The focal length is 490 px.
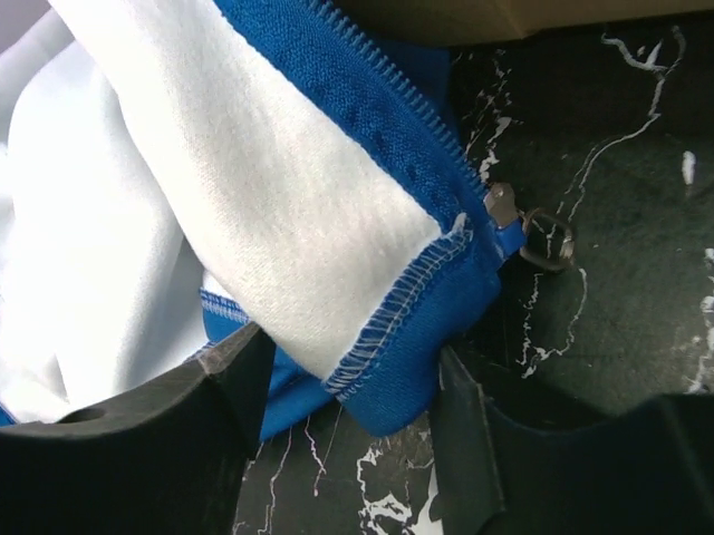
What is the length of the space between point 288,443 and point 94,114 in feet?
0.541

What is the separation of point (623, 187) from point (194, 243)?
0.425ft

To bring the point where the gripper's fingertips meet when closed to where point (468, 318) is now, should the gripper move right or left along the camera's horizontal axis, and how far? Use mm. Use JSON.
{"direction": "right", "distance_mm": 33}

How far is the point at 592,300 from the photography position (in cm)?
14.7

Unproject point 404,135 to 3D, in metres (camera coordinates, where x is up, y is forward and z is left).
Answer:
(0.031, 0.114, -0.011)

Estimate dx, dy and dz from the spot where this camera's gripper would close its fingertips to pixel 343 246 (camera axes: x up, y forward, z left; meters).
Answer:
(0.024, -0.032, 0.000)

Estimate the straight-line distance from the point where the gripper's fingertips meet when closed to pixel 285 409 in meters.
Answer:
0.063

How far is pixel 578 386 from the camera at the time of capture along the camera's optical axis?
0.470 ft

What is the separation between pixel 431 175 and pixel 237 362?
0.061 m

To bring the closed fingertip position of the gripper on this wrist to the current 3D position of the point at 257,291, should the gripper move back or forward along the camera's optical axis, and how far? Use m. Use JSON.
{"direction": "back", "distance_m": 0.029}

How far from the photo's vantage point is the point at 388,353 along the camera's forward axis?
0.389ft

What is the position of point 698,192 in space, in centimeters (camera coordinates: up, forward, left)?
(2.2, 13.6, -9.9)

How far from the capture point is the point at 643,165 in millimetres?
148

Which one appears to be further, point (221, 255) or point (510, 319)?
point (510, 319)

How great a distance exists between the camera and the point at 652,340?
0.134 meters

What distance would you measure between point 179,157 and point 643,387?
13.8 cm

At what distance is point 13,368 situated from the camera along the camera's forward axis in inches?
11.48

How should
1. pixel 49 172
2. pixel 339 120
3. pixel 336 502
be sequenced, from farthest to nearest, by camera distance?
pixel 49 172
pixel 336 502
pixel 339 120

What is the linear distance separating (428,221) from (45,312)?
0.249 m

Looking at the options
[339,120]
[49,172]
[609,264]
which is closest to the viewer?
[339,120]

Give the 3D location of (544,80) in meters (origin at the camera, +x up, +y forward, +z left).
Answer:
(0.069, 0.178, -0.070)

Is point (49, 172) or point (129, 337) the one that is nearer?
point (129, 337)

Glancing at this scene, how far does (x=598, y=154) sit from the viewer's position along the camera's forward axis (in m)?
0.157

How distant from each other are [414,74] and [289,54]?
0.101 m

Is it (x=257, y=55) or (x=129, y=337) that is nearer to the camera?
(x=257, y=55)

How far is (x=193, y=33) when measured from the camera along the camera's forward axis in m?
0.120

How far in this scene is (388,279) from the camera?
11.7 centimetres
